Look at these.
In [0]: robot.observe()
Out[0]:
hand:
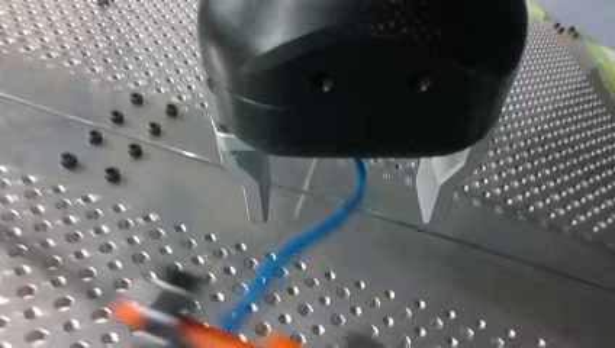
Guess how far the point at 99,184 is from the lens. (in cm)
The depth is 28.9 cm.
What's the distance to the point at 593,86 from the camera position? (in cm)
Roughly 66.8 cm from the viewpoint.
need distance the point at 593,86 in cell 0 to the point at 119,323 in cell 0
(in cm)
Roughly 72.0 cm.
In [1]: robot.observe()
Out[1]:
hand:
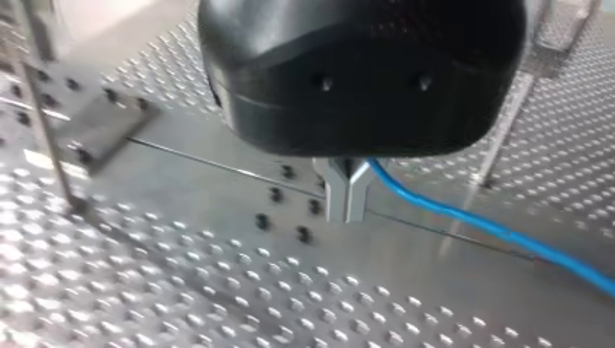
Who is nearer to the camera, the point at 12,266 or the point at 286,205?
The point at 12,266 is closer to the camera.
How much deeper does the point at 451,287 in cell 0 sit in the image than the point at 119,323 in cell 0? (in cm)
Roughly 7.3 cm farther from the camera.
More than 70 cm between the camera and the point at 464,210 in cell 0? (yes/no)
no
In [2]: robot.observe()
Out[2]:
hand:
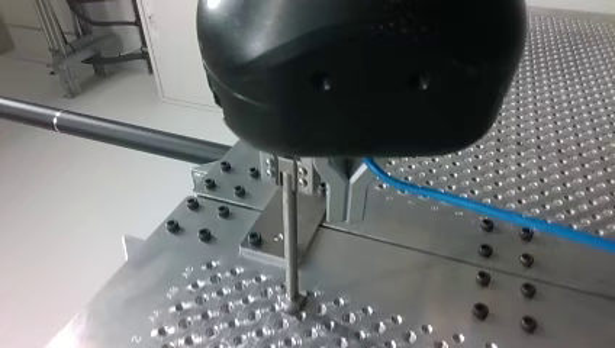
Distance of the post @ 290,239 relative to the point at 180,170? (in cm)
About 140.4 cm apart.
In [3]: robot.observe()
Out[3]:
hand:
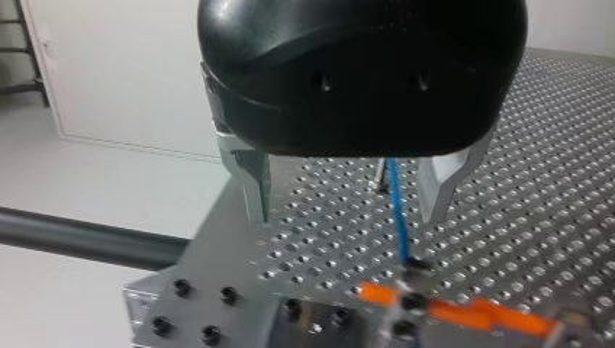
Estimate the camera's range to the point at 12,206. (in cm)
Roughly 137.5 cm.
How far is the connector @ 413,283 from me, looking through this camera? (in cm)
The depth is 30.2 cm.
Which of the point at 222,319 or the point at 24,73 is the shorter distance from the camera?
I'd say the point at 222,319.
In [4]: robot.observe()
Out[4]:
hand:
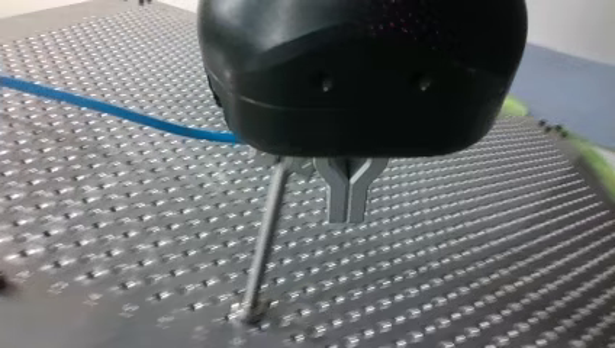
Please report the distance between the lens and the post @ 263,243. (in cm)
It's 23.0 cm away.
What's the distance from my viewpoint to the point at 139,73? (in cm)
It's about 51.3 cm away.
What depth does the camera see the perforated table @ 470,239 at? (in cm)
The depth is 39.1 cm.
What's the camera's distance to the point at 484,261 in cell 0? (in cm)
I'd estimate 32.3 cm.
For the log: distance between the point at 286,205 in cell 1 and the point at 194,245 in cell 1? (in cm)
Approximately 7.4 cm.
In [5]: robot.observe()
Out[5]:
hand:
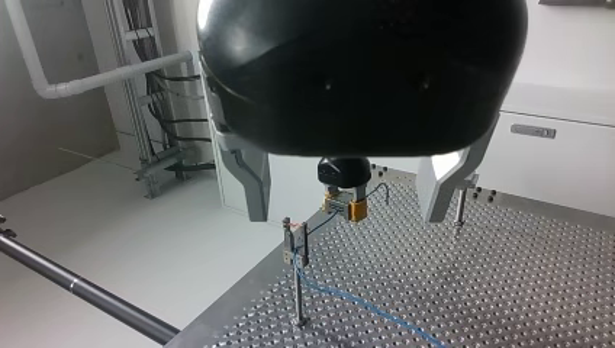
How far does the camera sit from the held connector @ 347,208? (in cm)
65.5 cm from the camera.
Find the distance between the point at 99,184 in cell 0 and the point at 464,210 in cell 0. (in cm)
approx 27.5 cm
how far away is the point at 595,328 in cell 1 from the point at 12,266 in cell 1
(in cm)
My estimate is 35.8 cm.
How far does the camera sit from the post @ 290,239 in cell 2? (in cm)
26.4 cm or so.
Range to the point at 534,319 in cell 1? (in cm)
About 28.0 cm.
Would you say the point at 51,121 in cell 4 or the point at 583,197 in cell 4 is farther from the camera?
That would be the point at 583,197 in cell 4.
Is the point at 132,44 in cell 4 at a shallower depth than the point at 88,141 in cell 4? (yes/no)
no
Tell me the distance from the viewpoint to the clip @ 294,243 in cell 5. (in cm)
56.3 cm or so.
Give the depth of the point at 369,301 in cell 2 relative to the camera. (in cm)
About 30.6 cm from the camera.
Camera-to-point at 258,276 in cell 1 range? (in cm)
27.5 cm.
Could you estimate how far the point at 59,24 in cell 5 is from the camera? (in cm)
About 241.0 cm from the camera.
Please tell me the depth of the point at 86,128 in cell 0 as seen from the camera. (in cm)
The point at 86,128 in cell 0 sits about 32.7 cm away.
